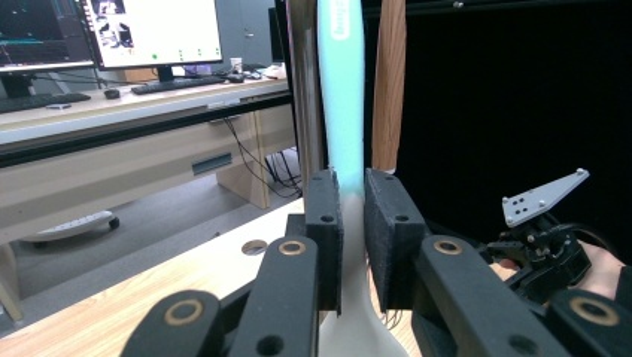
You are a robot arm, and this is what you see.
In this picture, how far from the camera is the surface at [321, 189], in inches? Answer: The depth is 3.7 in.
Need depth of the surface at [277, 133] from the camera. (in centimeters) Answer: The depth is 178.5 cm.
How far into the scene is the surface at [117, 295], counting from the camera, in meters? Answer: Maybe 0.510 m.
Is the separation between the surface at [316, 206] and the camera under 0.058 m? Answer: No
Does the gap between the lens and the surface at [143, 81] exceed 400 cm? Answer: No
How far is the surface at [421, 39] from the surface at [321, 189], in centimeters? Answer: approx 108.6 cm
